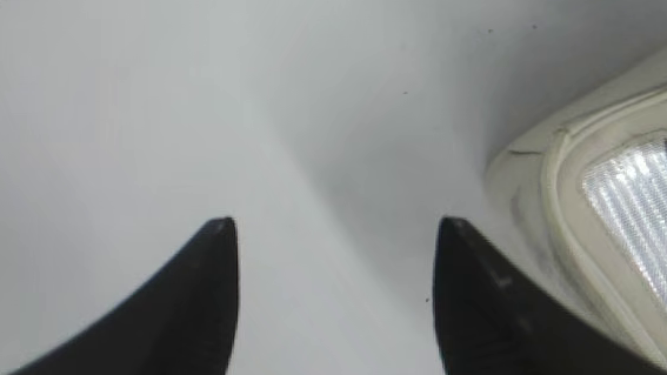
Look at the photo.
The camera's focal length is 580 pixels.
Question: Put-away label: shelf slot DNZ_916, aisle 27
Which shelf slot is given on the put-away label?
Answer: The shelf slot is DNZ_916.

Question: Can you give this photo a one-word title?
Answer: Waiting

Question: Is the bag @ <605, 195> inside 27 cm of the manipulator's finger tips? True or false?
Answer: true

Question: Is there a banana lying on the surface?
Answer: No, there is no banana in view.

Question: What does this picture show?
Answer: Two blurry dark gripper fingers reach over a mostly bare pale surface, with a beige fabric item that has a mesh panel partly visible at the right edge.

